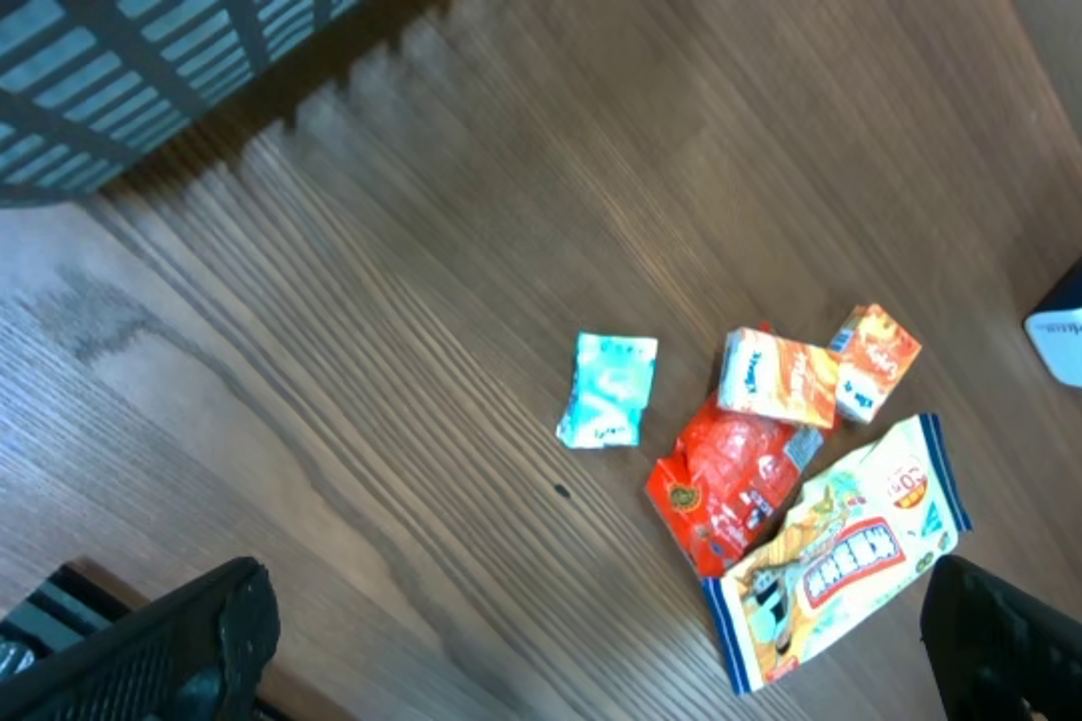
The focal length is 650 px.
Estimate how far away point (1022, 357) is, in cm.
55.5
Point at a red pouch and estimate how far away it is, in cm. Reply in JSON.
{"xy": [722, 481], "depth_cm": 43.0}
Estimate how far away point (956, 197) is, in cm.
51.2
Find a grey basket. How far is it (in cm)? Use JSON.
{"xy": [93, 73], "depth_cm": 20.5}
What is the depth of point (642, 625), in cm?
46.4
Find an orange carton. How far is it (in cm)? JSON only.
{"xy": [876, 349], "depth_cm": 46.8}
